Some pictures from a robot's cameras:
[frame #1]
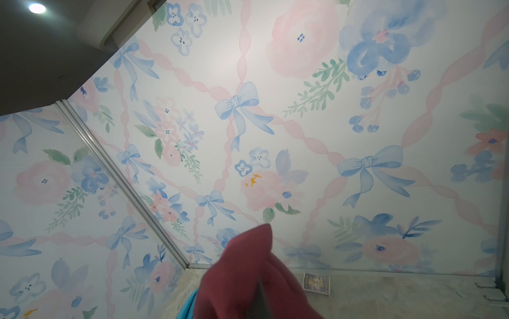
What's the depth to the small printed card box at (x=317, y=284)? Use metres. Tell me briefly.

Around 0.623 m.

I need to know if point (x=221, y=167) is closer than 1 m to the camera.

Yes.

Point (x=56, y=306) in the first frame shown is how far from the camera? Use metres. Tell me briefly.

Roughly 0.590 m.

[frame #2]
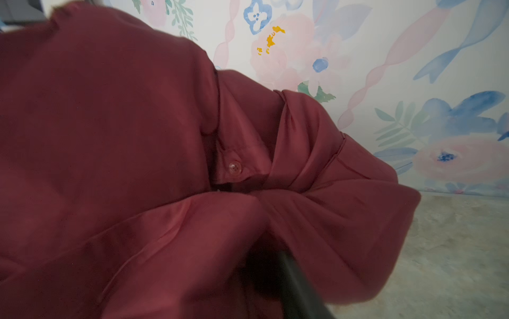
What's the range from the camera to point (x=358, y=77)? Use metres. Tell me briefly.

Maybe 0.370 m.

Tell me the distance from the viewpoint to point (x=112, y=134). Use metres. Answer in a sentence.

That's 0.080 m.

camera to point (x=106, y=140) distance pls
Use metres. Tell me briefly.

Approximately 0.078 m.

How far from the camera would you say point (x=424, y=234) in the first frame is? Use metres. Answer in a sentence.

Its depth is about 0.501 m.

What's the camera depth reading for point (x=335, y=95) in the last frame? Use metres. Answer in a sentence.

Point (x=335, y=95) in the last frame sits about 0.411 m away.

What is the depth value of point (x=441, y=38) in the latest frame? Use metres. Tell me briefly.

Roughly 0.289 m.

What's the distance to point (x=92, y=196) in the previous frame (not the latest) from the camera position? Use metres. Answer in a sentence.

That's 0.748 m.

